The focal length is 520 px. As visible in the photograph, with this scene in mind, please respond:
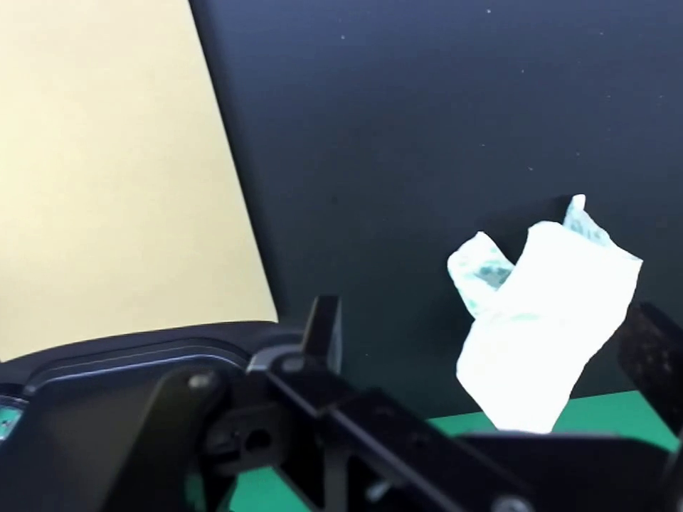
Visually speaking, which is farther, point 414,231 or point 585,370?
point 585,370

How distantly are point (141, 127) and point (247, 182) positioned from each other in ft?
0.325

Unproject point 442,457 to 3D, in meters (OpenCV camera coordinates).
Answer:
(0.016, 0.031, 0.080)

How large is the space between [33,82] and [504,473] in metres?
0.494

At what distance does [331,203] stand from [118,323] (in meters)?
0.272

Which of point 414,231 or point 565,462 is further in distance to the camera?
point 414,231

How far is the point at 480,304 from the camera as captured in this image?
506mm

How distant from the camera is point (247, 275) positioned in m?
0.548

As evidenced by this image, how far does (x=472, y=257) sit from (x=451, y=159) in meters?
0.107

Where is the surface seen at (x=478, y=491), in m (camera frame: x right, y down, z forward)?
(0.019, 0.032, 0.070)

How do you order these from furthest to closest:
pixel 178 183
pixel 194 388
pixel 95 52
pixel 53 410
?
pixel 53 410, pixel 178 183, pixel 95 52, pixel 194 388

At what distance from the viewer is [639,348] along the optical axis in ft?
0.472

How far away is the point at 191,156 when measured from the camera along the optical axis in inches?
18.94

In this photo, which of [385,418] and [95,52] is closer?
[385,418]

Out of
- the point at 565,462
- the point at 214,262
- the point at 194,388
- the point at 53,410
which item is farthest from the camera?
the point at 53,410

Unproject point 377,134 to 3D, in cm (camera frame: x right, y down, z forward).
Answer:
(3.3, -11.0, 47.1)

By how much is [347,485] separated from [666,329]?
93 millimetres

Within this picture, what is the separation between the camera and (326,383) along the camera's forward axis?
109 mm

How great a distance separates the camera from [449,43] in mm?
430

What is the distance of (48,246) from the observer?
532 millimetres

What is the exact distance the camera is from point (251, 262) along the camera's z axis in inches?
21.23

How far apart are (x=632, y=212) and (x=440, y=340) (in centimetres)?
24.9

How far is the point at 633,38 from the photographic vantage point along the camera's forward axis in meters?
0.425
